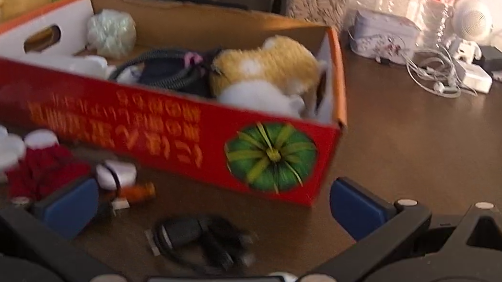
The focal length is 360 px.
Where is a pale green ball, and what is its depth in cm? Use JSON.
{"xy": [111, 33], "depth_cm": 41.5}
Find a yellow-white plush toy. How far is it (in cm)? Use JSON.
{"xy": [262, 66], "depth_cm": 30.4}
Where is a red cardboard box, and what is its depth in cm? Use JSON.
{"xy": [128, 119], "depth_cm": 24.3}
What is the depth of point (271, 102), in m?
0.27
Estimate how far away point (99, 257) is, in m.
0.19
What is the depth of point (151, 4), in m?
0.44
